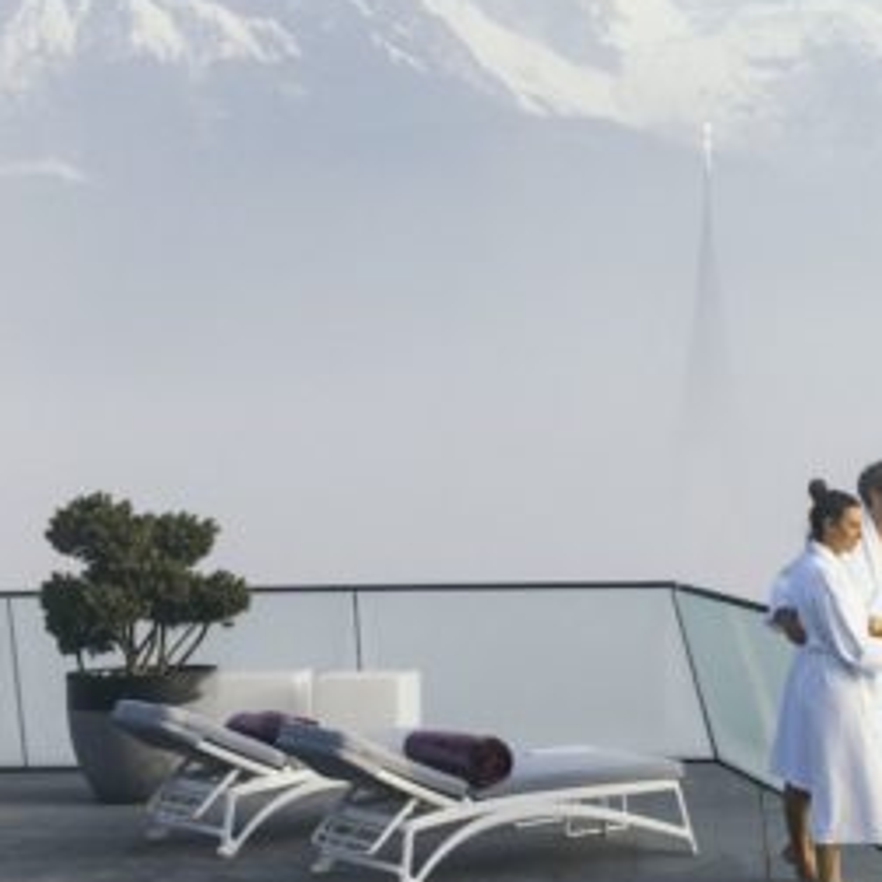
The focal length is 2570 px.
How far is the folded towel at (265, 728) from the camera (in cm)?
1027.3
